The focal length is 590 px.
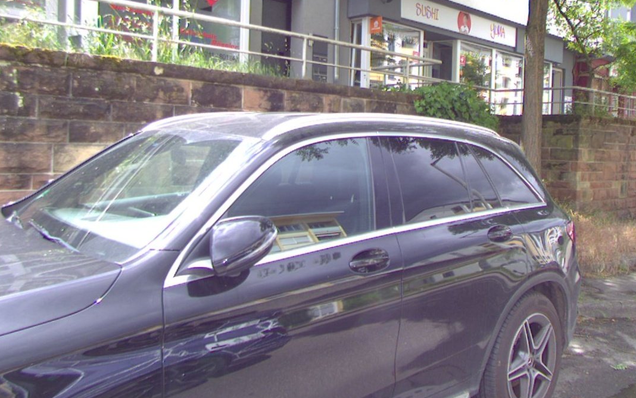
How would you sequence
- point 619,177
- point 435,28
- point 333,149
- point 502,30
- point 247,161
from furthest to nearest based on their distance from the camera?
point 502,30, point 435,28, point 619,177, point 333,149, point 247,161

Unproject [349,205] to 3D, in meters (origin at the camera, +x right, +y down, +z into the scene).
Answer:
(0.21, 0.04, 4.06)

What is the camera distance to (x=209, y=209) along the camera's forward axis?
3.71 metres

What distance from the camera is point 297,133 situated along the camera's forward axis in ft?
7.38

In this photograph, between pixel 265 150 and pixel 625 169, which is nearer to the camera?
pixel 265 150

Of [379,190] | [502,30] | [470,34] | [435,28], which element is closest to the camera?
[379,190]

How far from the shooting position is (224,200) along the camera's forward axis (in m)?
3.73

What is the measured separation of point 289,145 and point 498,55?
1419 cm

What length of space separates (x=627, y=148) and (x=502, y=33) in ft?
17.8

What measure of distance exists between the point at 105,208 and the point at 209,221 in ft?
2.16

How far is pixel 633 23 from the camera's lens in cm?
1021

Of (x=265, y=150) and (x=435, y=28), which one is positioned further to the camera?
(x=435, y=28)

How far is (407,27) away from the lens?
13.2 m

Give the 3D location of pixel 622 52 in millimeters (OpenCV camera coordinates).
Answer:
(5560, -2590, 10734)

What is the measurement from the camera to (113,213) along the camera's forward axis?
10.9 ft

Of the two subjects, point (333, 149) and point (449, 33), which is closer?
point (333, 149)

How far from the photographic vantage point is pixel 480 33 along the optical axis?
14.3 meters

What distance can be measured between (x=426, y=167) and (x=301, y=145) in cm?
73

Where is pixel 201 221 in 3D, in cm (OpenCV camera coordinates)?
(-72, 13, 365)

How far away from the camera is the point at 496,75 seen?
16022mm

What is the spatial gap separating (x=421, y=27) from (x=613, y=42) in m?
3.83

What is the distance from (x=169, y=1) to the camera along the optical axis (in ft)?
15.5

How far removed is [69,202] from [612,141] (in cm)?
964
